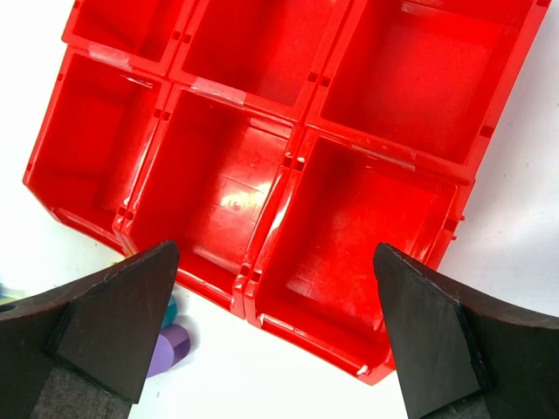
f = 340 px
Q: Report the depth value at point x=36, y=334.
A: 6.8 centimeters from the camera.
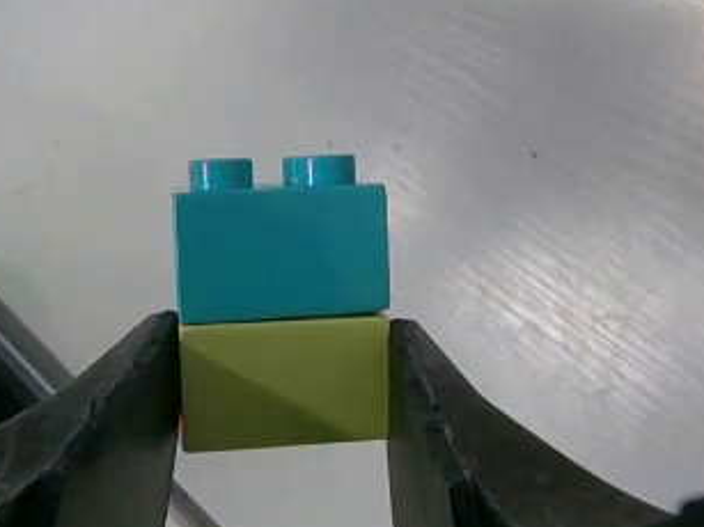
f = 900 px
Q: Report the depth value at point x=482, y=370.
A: 31.2 centimeters from the camera.
